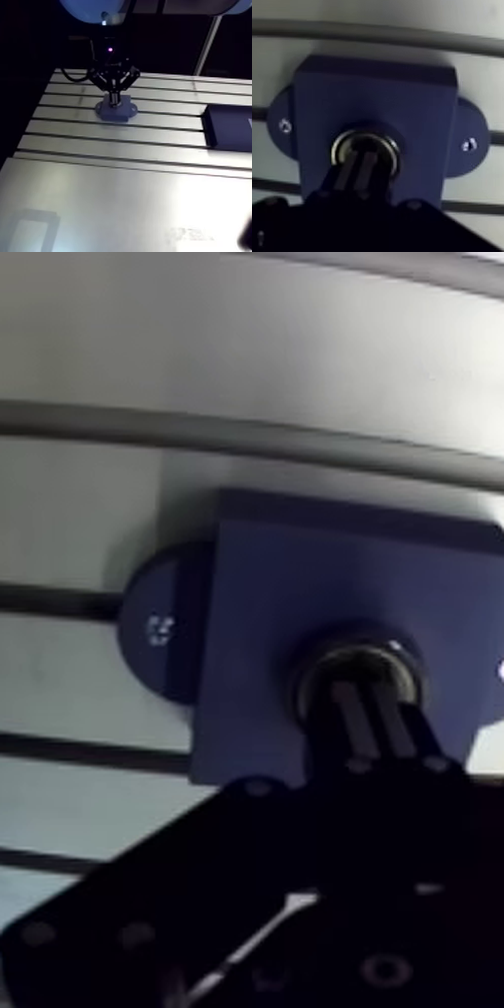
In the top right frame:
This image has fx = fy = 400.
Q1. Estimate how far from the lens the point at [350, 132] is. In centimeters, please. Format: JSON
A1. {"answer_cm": 18.1}

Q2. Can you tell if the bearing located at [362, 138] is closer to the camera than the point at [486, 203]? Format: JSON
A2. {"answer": true}

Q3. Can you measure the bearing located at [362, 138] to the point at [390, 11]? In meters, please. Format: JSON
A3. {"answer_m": 0.061}

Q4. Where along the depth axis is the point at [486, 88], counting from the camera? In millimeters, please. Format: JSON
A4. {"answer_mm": 193}

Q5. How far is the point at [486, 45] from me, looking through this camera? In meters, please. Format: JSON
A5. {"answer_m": 0.188}

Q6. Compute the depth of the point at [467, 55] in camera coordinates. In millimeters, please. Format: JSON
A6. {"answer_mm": 187}

